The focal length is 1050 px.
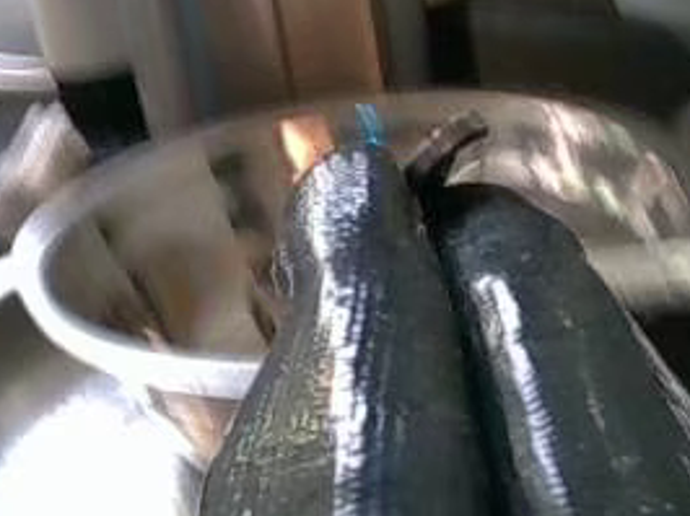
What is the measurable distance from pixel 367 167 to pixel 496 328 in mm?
25

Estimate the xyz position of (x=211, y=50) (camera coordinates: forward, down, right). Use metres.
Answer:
(0.361, -0.074, -0.047)

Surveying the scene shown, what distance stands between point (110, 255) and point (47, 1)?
0.245 meters

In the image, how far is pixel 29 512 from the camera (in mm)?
209

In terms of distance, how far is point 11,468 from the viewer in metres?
0.219

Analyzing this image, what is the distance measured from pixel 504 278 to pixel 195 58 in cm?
30.4

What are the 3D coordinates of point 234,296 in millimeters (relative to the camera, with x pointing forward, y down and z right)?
(245, 9, -26)

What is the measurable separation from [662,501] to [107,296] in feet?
0.602

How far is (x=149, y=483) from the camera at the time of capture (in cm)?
22.4

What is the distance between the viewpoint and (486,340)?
0.071m

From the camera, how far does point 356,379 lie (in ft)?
0.209

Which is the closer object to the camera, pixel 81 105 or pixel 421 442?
pixel 421 442

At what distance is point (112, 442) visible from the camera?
23.4 centimetres

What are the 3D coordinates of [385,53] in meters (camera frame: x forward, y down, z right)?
(0.371, -0.074, 0.014)

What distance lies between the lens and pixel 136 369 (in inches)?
7.21

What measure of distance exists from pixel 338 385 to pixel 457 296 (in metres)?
0.016

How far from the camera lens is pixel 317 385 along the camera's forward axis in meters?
0.064

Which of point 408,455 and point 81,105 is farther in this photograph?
point 81,105

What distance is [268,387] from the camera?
6.6 cm

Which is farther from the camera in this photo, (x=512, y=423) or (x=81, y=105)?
(x=81, y=105)

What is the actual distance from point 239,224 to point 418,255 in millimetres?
179
